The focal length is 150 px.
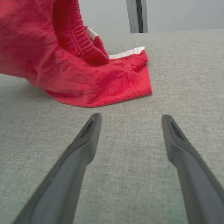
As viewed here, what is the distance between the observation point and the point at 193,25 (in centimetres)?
51.9

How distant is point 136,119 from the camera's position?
14.5 cm

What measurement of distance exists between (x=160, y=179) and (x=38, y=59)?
16.7cm

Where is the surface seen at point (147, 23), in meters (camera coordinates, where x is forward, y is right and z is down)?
(0.569, 0.136, -0.339)

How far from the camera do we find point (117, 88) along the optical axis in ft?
0.561

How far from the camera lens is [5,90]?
0.242 m

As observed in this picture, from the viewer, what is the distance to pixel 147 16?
21.68 inches

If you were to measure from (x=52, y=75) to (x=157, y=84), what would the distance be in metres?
0.117

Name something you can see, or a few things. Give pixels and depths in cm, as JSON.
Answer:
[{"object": "garment", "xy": [68, 62], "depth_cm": 16.9}]

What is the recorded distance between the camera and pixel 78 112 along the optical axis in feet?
0.562

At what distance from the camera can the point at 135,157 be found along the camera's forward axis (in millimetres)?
122

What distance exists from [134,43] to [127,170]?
230 millimetres

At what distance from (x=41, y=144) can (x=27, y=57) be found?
0.094 meters

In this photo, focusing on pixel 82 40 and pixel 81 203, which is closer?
pixel 81 203

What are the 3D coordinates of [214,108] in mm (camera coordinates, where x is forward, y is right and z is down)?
(132, 96, -3)

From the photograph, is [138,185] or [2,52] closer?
[138,185]

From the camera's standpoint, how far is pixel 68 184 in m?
0.066

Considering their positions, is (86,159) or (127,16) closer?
(86,159)
